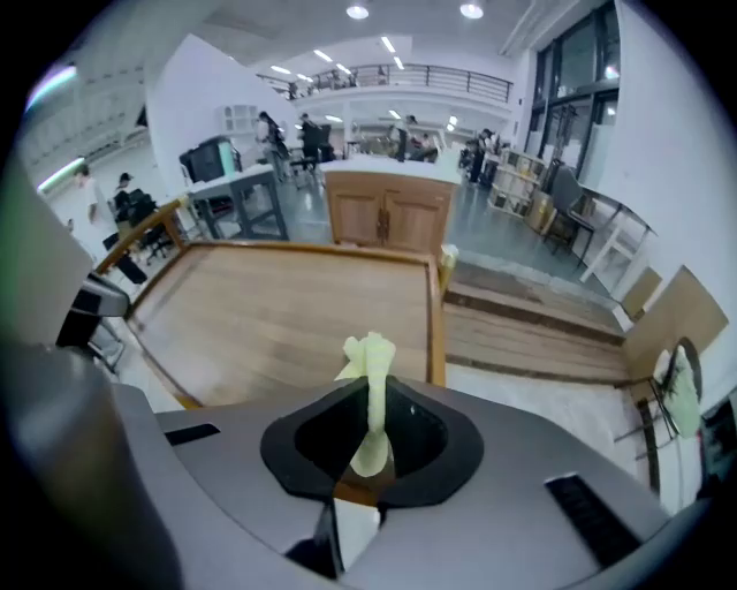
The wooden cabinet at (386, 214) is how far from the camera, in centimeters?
The wooden cabinet at (386, 214) sits about 74.0cm away.
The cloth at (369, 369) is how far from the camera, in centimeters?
The cloth at (369, 369) sits about 10.3cm away.
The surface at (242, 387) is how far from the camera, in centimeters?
The surface at (242, 387) sits about 14.1cm away.
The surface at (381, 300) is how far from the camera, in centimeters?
The surface at (381, 300) sits about 22.3cm away.
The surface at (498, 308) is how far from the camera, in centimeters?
The surface at (498, 308) sits about 90.0cm away.
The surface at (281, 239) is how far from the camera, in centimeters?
The surface at (281, 239) sits about 139.7cm away.
